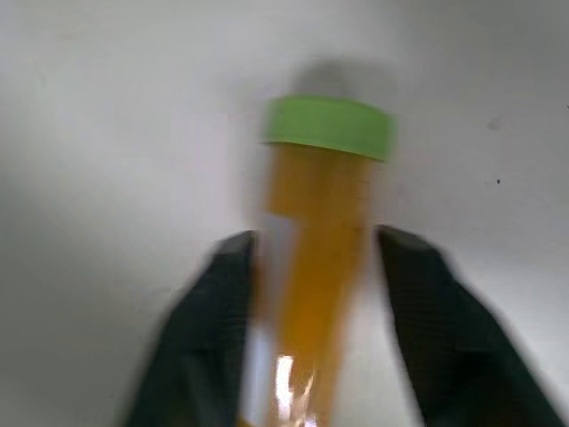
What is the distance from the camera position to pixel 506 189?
4.31 inches

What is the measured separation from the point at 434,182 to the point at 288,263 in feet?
0.176

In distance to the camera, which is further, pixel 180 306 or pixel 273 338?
pixel 273 338

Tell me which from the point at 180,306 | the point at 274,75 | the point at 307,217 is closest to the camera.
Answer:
the point at 180,306

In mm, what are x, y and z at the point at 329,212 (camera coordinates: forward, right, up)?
(90, 13, 0)

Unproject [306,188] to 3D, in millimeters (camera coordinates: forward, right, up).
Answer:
(91, 7, 6)

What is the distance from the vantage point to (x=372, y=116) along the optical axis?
88mm

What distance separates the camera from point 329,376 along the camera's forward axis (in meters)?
0.100

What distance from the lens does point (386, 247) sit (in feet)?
0.299

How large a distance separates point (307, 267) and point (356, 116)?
0.040 m

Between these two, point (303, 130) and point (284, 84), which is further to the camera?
point (284, 84)

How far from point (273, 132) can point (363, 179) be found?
2.8cm

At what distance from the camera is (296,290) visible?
0.093 metres

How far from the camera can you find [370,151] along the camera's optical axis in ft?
0.296

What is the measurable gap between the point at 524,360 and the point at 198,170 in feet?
0.328

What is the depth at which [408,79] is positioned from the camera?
0.357 feet

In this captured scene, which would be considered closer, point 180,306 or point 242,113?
point 180,306

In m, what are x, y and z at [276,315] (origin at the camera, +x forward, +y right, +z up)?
(0.095, -0.001, -0.028)

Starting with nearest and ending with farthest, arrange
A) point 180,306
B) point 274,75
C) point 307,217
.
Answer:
1. point 180,306
2. point 307,217
3. point 274,75

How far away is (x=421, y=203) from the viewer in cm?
10.8

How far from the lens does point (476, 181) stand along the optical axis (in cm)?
11.0

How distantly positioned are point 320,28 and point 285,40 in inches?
0.46
